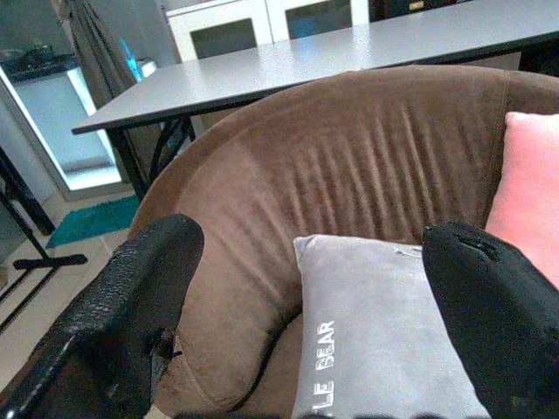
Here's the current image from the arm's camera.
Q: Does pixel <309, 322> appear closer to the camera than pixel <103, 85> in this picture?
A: Yep
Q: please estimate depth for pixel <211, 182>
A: Approx. 22.2 inches
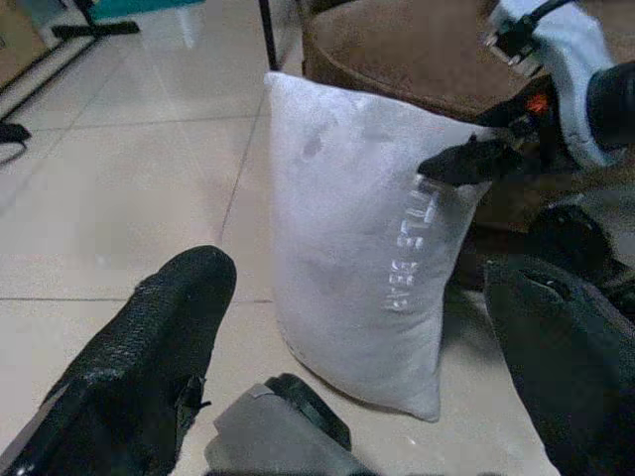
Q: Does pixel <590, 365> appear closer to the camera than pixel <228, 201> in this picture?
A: Yep
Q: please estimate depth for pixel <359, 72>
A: Approx. 17.9 inches
